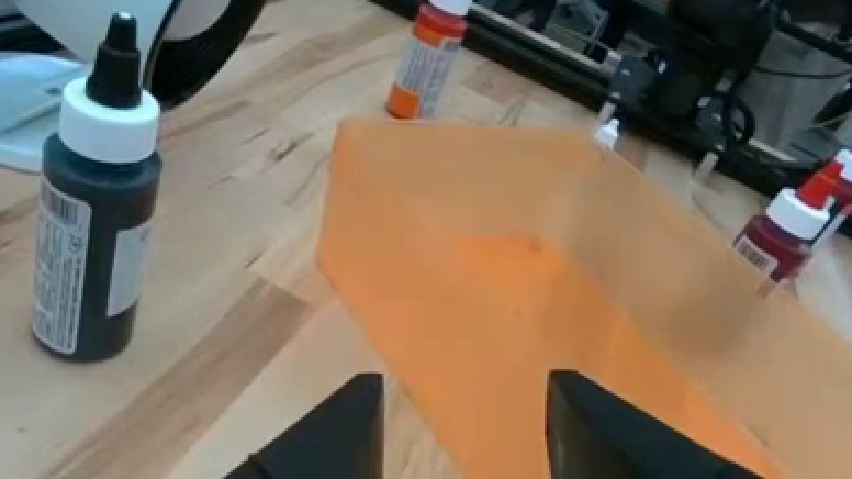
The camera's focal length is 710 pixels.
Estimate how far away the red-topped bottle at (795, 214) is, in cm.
36.8
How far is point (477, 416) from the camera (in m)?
0.257
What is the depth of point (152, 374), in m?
0.263
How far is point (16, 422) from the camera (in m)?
0.228
